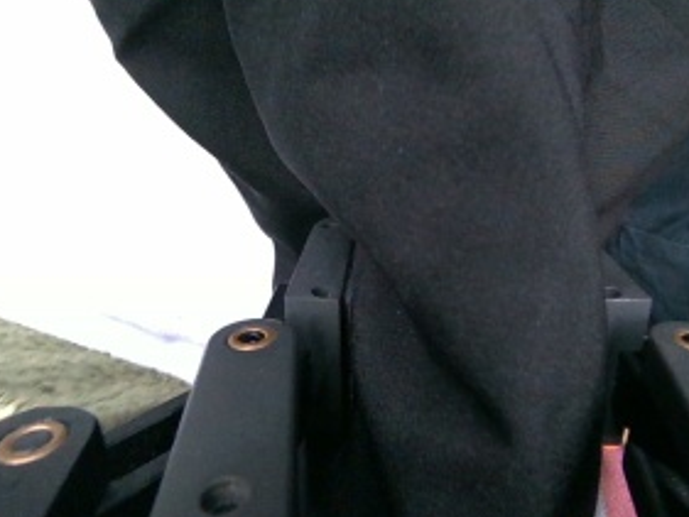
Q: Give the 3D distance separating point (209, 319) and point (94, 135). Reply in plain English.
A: Around 10.2 cm, point to point.
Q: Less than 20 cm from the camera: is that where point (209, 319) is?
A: nope
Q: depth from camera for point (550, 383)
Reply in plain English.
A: About 6.8 cm.
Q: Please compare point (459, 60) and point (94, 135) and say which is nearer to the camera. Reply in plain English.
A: Pretty sure it's point (459, 60).
